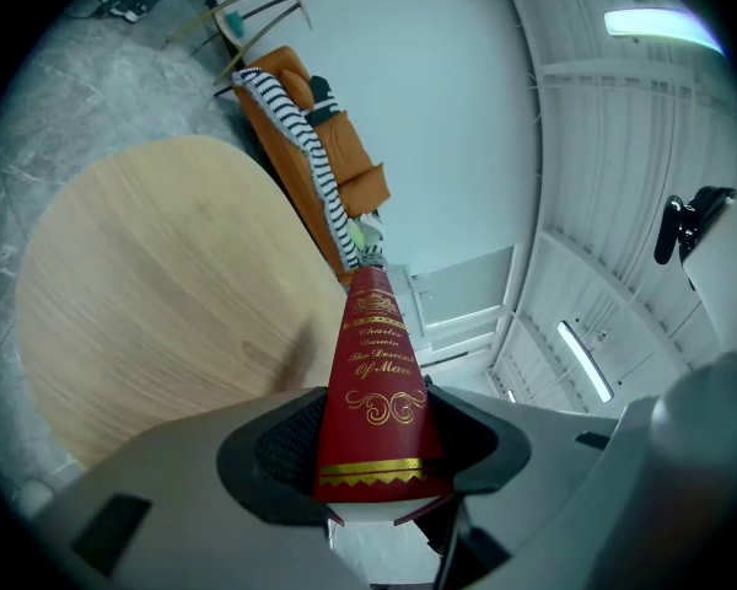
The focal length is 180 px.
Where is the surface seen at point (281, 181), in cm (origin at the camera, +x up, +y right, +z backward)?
(72.1, -55.6, -101.3)

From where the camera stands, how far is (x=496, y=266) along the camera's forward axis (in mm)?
2470

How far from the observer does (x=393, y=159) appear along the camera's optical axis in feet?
4.833

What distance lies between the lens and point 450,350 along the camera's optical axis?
4.058 m

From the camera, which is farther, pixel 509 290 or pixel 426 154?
pixel 509 290

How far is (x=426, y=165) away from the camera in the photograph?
1520 millimetres

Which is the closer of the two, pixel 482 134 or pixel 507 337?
pixel 482 134

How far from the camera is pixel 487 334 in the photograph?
379.2 centimetres

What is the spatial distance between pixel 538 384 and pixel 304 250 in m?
4.838

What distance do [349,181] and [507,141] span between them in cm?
174.3

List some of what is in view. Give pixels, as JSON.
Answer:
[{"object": "bench", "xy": [146, 285]}, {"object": "book", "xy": [380, 396]}]

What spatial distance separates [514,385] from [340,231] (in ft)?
16.543

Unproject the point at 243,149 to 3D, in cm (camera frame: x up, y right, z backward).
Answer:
(92.5, -80.5, -87.3)

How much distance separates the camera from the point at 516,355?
354.4cm

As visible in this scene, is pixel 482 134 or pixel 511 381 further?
pixel 511 381

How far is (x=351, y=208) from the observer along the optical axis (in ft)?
4.967

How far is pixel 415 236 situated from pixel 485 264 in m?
1.282

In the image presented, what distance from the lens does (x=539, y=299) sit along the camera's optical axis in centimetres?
245.1
